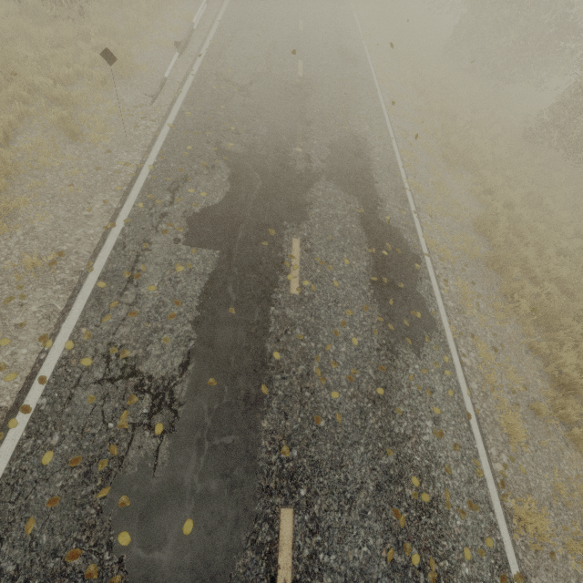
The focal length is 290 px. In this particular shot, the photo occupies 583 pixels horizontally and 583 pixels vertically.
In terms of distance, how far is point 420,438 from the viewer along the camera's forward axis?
5.04 meters

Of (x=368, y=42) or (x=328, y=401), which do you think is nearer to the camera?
(x=328, y=401)

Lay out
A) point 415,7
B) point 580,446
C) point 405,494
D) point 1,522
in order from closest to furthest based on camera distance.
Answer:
point 1,522
point 405,494
point 580,446
point 415,7

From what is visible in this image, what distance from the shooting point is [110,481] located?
3.72 m

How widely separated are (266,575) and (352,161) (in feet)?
31.4

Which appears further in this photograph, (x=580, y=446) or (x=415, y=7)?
(x=415, y=7)

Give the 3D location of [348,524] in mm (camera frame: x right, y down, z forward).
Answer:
(797, 3259, 4082)

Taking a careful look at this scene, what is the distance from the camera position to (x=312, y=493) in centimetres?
416

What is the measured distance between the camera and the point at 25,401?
13.1 ft

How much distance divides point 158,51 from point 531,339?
567 inches

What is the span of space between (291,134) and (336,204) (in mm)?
3043

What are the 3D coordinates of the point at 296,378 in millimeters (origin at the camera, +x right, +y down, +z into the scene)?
(86, 1485, 4977)

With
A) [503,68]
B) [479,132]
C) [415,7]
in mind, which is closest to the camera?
[479,132]

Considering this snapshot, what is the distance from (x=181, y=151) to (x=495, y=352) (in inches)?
357

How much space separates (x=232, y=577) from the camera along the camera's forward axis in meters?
3.51

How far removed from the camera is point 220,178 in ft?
23.5

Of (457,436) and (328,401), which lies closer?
(328,401)

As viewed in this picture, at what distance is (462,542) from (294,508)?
2670 millimetres

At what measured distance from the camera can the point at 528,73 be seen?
16.2 meters

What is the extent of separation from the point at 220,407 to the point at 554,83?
102 ft

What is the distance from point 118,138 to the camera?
7379 mm

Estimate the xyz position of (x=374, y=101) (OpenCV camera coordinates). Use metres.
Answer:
(3.44, -7.85, 12.05)

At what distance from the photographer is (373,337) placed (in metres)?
5.85
